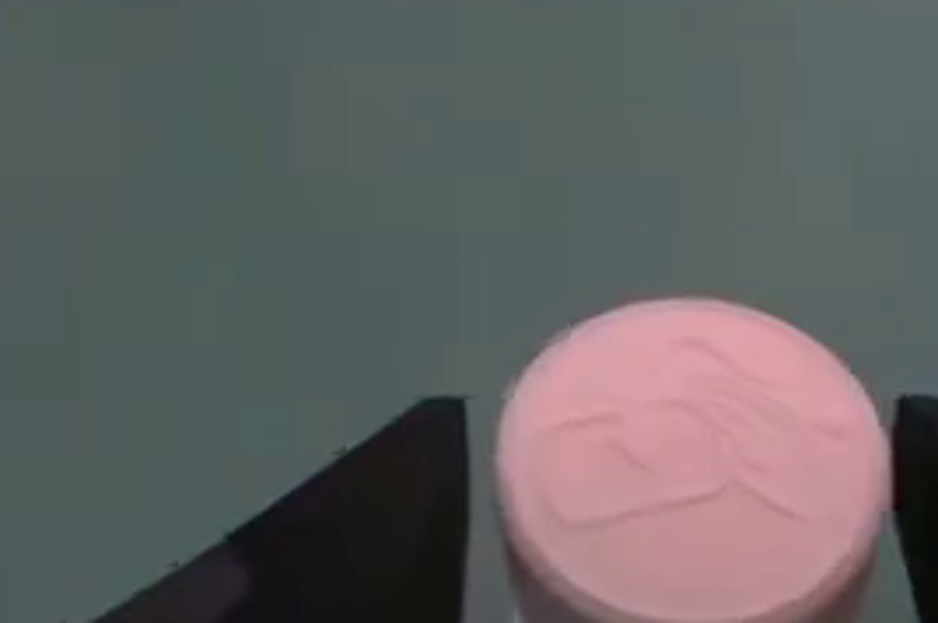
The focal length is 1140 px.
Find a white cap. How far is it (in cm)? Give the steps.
Pixel: (691, 456)
Endpoints: (498, 472), (887, 472)
Span in pixels = 887 − 498 = 389 px
True span ≈ 3.1 cm
Depth = focal length × true span ÷ span in pixels = 1140 × 3.1 ÷ 389 = 9.1 cm
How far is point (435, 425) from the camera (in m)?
0.099
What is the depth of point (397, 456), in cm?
9.1
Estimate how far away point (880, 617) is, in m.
0.149
